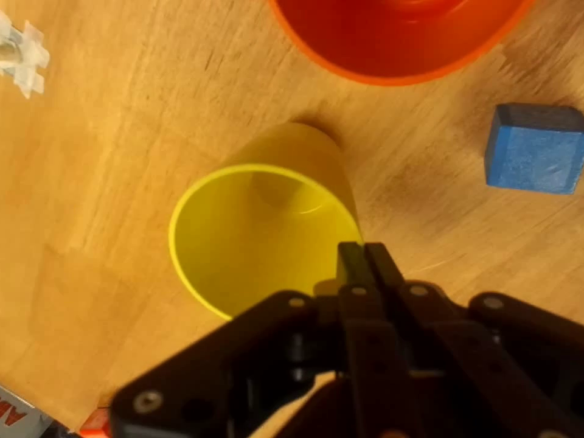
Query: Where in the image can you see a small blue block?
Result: (540, 152)
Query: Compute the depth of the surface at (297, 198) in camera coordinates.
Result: 24.5 centimeters.
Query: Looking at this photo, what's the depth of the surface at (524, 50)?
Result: 19.4 centimeters.
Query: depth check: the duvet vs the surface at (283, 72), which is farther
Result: No duvet in this image.
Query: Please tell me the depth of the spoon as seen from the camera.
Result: Not in view.
